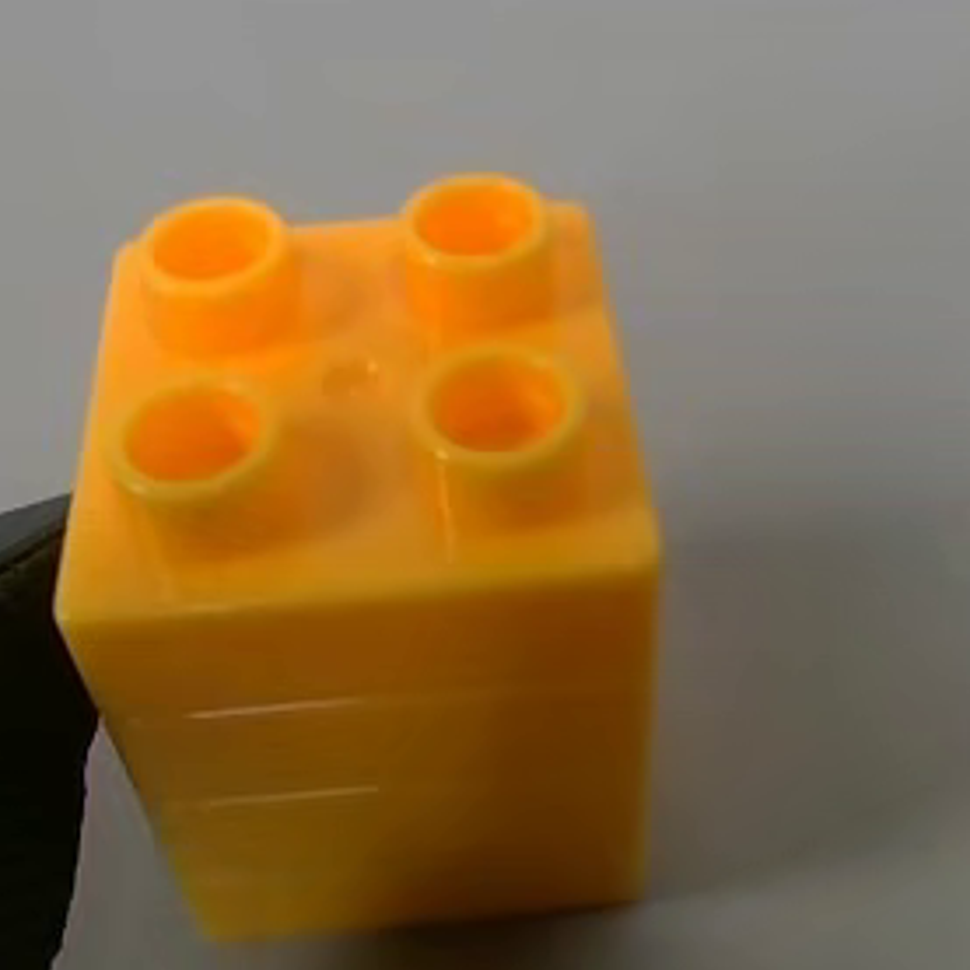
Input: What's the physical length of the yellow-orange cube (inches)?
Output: 1.8 in
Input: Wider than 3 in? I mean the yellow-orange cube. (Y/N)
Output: N
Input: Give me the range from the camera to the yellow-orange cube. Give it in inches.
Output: 2.8 in
